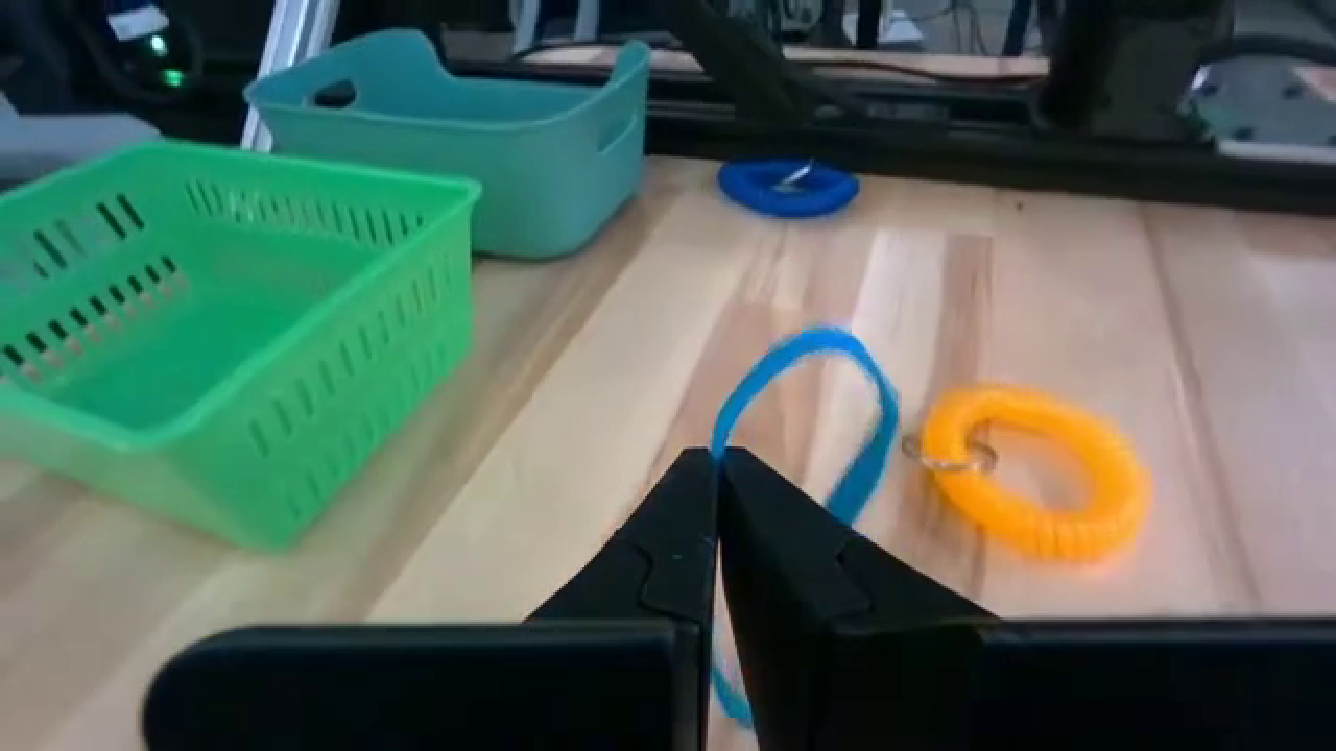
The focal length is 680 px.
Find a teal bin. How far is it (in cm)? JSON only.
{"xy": [545, 138], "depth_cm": 22.9}
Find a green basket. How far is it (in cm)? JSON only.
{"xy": [239, 311], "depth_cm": 25.4}
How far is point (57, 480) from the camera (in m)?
0.192
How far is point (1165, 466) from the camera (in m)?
0.173
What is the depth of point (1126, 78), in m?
0.259
